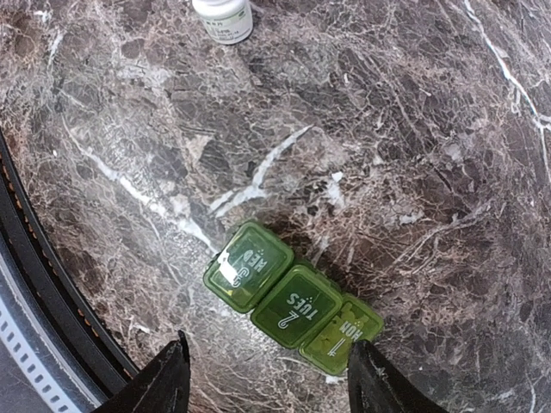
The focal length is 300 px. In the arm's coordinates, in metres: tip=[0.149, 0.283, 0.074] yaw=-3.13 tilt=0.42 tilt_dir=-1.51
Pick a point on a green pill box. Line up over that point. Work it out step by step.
Green pill box: pixel (255, 258)
Where the gripper would land: (270, 316)
Offset right in the image ≈ -0.007 m
Offset up in the image ≈ 0.028 m
Image right, in the arm's axes = (cos(yaw), sin(yaw)) = (cos(-3.13), sin(-3.13)) = (-1.000, -0.012)
Image up, in the arm's axes = (-sin(yaw), cos(yaw)) = (0.012, -1.000)
Move = offset right × image right + offset up × image up = -0.007 × (-1.000, -0.012) + 0.028 × (0.012, -1.000) = (0.007, -0.028) m
Target = tip + move = (0.149, 0.283) + (0.007, -0.028) = (0.156, 0.255) m
Distance to move = √(0.007² + (-0.028)²) = 0.029 m
Lined up before moving (within 0.02 m)? 0.029 ≥ 0.02, so no
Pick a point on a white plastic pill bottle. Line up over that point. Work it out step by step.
White plastic pill bottle: pixel (226, 19)
Where the gripper would land: (270, 316)
Offset right in the image ≈ -0.020 m
Offset up in the image ≈ 0.147 m
Image right, in the arm's axes = (cos(yaw), sin(yaw)) = (cos(-3.13), sin(-3.13)) = (-1.000, -0.012)
Image up, in the arm's axes = (-sin(yaw), cos(yaw)) = (0.012, -1.000)
Move = offset right × image right + offset up × image up = -0.020 × (-1.000, -0.012) + 0.147 × (0.012, -1.000) = (0.022, -0.147) m
Target = tip + move = (0.149, 0.283) + (0.022, -0.147) = (0.171, 0.136) m
Distance to move = √(0.022² + (-0.147)²) = 0.149 m
Lined up before moving (within 0.02 m)? 0.149 ≥ 0.02, so no
